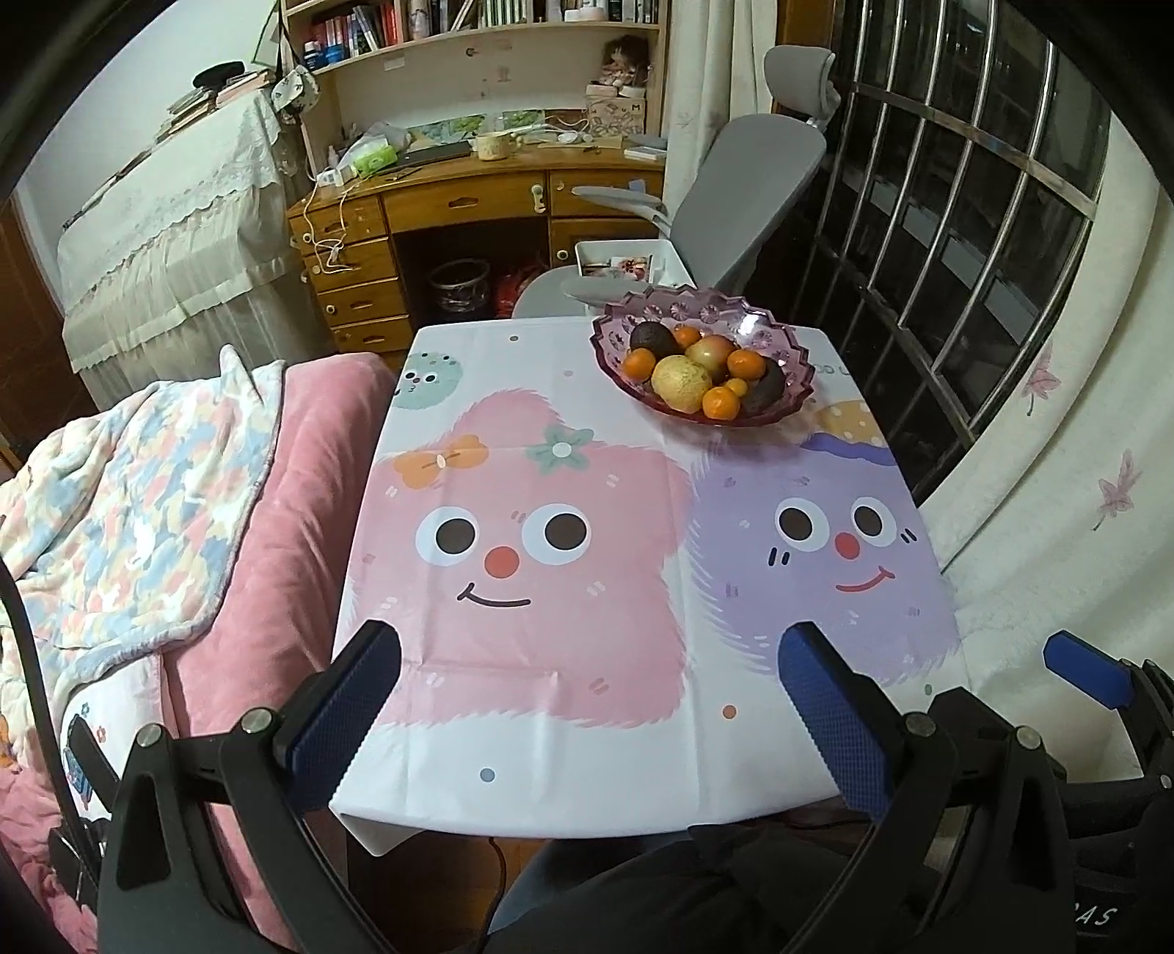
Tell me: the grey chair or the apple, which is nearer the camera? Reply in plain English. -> The nearer one is the apple.
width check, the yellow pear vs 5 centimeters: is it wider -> yes
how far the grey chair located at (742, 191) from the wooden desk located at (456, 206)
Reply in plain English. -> Approximately 82.1 centimeters.
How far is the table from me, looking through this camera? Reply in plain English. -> I'd estimate 35.3 centimeters.
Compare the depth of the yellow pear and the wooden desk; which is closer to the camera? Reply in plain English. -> The yellow pear is in front.
